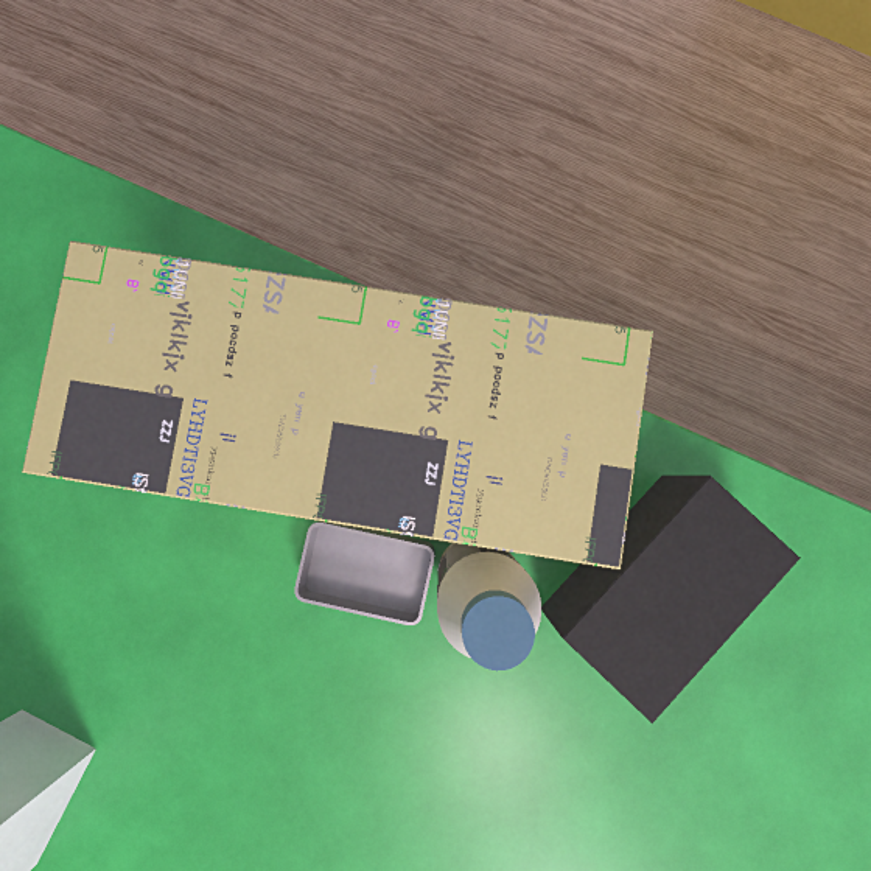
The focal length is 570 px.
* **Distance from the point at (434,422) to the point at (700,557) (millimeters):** 185
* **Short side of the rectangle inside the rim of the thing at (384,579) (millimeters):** 46
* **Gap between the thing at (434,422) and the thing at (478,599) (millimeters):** 11
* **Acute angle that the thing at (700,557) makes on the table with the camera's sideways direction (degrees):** 47
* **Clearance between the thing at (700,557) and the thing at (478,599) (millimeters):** 22
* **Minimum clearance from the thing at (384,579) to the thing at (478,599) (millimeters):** 4
